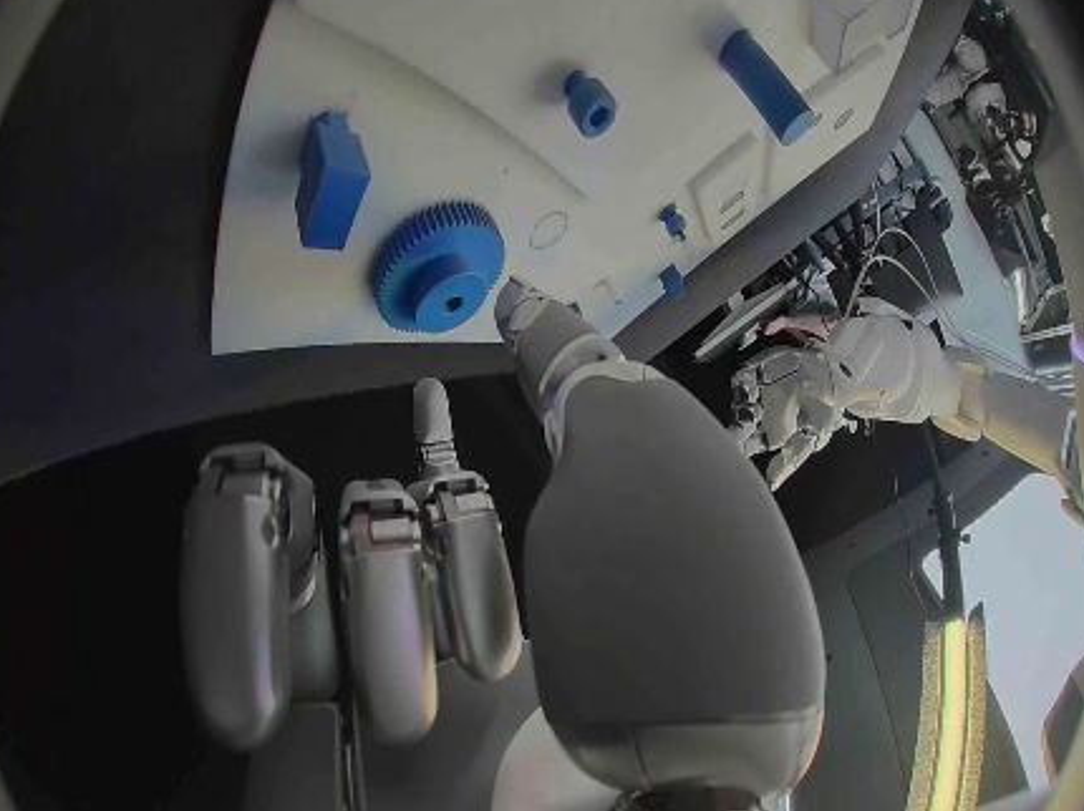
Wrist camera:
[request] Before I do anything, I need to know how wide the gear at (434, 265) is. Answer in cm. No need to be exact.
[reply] About 6 centimeters
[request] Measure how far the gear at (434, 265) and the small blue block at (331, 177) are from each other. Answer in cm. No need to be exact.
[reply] About 6 centimeters
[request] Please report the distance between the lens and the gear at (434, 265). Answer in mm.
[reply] About 124 millimeters
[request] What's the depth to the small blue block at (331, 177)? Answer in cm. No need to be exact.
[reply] About 6 centimeters
